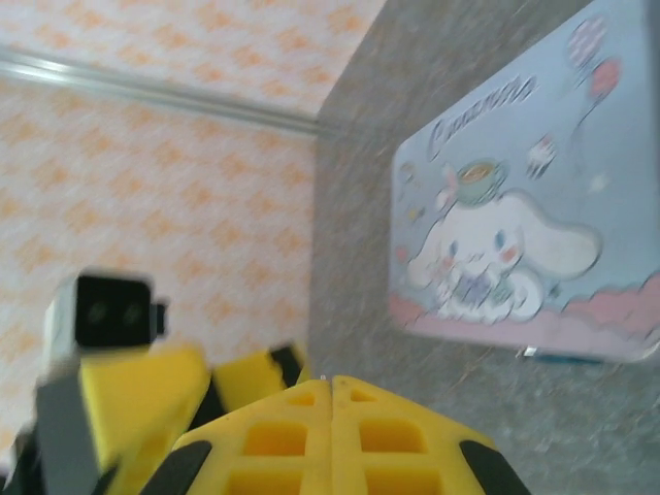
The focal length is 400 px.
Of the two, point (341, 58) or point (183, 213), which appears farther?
point (183, 213)

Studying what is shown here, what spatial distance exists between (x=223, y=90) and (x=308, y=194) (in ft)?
0.865

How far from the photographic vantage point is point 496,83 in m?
0.193

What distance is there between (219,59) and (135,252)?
37.0 centimetres

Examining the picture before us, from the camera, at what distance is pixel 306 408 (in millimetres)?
75

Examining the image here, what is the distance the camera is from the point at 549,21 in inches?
10.39

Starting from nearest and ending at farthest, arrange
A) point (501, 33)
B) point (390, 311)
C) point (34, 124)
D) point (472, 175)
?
point (472, 175) → point (390, 311) → point (501, 33) → point (34, 124)

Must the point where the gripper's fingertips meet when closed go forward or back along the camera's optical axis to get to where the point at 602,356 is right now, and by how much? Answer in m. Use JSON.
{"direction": "forward", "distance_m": 0.039}

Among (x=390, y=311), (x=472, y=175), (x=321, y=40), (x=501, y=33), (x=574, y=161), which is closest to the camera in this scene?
(x=574, y=161)

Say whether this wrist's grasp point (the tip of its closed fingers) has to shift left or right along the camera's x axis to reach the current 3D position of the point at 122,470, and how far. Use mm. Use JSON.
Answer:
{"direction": "left", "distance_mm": 63}

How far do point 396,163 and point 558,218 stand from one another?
14.8 centimetres

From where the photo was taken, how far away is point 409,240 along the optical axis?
10.19 inches

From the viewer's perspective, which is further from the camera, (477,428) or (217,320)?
(217,320)

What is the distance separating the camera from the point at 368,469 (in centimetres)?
5.8

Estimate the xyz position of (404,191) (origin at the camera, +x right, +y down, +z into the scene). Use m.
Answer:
(0.047, -0.035, 0.271)

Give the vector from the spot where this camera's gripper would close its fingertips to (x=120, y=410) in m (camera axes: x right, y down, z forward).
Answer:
(-0.065, 0.015, 0.028)

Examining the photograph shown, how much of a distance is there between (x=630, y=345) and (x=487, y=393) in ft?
0.580

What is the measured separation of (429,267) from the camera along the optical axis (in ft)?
0.766

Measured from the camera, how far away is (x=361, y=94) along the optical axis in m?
0.590

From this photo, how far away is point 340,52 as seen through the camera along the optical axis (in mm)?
662

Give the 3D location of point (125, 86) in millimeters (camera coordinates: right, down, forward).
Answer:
(-390, -295, 746)

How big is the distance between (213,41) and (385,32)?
297mm

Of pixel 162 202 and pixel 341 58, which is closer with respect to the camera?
pixel 341 58

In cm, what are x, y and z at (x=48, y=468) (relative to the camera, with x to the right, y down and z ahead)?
(-9.0, 7.1, 12.7)

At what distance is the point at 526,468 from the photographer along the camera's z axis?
0.244 metres

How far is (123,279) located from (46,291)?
0.570 metres

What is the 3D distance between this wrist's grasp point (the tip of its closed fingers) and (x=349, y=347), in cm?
44.9
